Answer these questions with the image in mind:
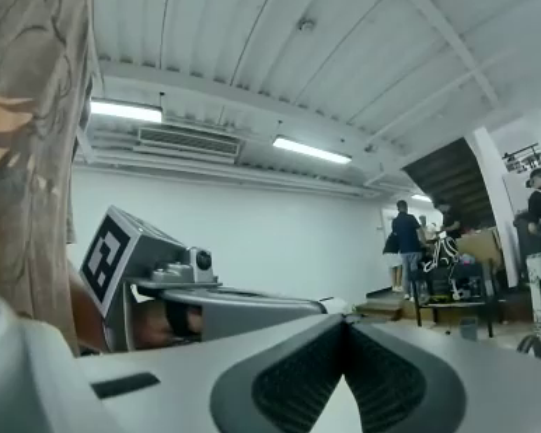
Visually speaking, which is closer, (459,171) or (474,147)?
(474,147)

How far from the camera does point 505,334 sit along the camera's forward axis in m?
1.115

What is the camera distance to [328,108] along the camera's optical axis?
227.9 cm

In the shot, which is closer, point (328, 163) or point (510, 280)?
point (510, 280)

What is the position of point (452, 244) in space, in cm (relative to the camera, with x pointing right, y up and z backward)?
(207.5, -36.8, -183.2)

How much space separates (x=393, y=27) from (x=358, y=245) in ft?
12.494

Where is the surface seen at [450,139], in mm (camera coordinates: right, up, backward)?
(2489, 1136, -2133)

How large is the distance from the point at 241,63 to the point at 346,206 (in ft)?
11.014

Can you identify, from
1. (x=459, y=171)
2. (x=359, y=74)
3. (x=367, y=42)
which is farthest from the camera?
(x=459, y=171)

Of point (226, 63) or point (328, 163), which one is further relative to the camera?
point (328, 163)

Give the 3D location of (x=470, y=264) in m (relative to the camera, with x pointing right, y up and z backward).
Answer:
(2.076, -0.566, -1.549)

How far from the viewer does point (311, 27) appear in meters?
1.302

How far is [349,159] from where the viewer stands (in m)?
2.750

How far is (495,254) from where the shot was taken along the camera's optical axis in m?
1.548

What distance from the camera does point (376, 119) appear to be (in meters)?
2.368

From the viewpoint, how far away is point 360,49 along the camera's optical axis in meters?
1.448

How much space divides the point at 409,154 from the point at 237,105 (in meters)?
2.592

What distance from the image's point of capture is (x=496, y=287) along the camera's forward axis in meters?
1.578

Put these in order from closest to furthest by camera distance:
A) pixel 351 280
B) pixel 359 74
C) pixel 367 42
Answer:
pixel 367 42 → pixel 359 74 → pixel 351 280

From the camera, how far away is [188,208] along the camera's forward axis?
3.297 m

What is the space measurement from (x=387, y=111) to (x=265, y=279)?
305.8cm

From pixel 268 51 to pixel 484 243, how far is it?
3235mm

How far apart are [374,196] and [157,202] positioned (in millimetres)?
4210
